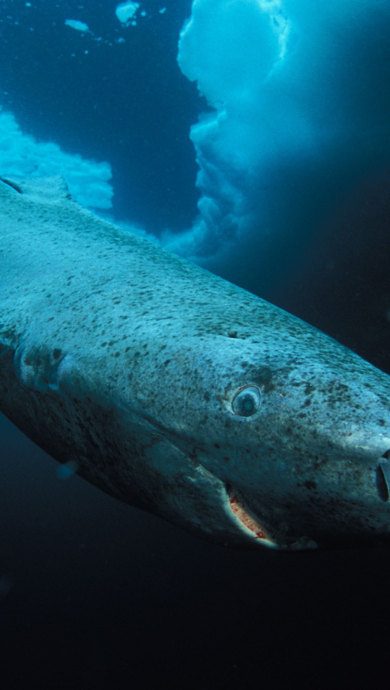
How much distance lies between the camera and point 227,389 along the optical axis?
40.4 inches

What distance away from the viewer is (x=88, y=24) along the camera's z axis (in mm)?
11531

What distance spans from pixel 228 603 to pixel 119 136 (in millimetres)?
21032

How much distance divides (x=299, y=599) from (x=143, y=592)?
2.88 meters

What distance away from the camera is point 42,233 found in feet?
7.32

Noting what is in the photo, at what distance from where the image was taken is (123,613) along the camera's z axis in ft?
17.0

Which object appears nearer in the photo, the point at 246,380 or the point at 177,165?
the point at 246,380

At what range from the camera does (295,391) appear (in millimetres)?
942

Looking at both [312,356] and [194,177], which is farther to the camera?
[194,177]

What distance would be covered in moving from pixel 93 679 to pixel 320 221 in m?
19.1

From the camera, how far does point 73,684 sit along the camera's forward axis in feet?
13.1

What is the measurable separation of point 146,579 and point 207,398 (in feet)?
22.4

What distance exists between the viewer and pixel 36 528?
8.93 metres

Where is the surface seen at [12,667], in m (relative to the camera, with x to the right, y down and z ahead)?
(-2.71, 4.79, 4.45)

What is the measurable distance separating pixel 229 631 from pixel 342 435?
5450mm

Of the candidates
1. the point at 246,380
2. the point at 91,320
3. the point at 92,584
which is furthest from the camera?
the point at 92,584

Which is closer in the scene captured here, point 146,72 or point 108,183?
point 146,72

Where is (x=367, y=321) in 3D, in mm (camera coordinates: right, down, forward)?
(4804, -662, 8320)

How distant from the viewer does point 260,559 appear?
6117mm

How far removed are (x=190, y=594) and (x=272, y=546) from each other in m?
5.82

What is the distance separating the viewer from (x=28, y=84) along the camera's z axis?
44.2ft

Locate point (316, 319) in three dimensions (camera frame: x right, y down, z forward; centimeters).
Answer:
(431, -89, 1058)

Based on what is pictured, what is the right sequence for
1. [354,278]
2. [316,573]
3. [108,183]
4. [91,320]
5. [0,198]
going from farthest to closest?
[108,183], [354,278], [316,573], [0,198], [91,320]
